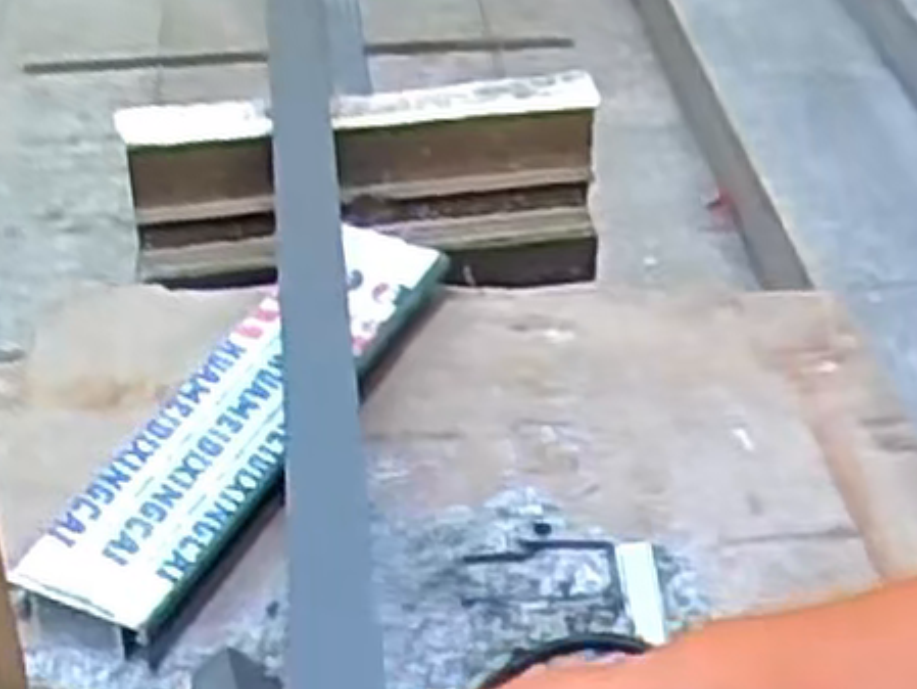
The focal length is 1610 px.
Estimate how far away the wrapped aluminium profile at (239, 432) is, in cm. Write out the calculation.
Endpoints: (400, 238), (73, 610)
True span ≈ 26.6 cm
Span in pixels = √((400 - 73)² + (610 - 238)²) = 495 px
Depth = focal length · true span / span in pixels = 1610 · 26.6 / 495 = 86.5 cm
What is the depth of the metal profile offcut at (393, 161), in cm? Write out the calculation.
Endpoints: (133, 213), (592, 173)
True span ≈ 30.6 cm
Span in pixels = √((592 - 133)² + (213 - 173)²) = 461 px
Depth = focal length · true span / span in pixels = 1610 · 30.6 / 461 = 106.9 cm
